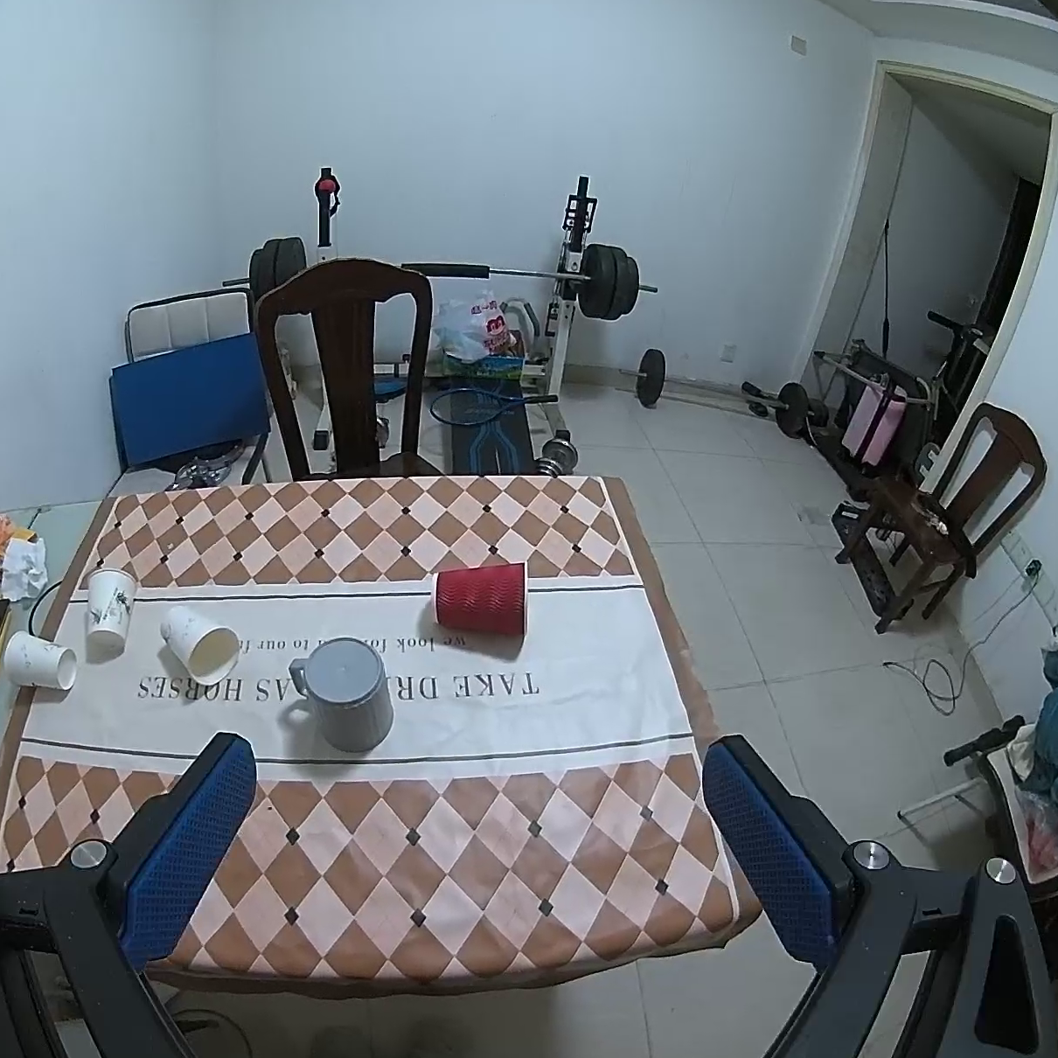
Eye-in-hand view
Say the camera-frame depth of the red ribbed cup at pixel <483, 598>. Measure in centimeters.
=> approximately 57.9 centimeters
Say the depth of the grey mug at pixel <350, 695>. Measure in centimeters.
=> approximately 45.4 centimeters
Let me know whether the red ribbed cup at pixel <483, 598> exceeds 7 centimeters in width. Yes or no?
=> yes
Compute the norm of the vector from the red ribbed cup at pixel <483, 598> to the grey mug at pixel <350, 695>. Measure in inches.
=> approximately 7.5 inches
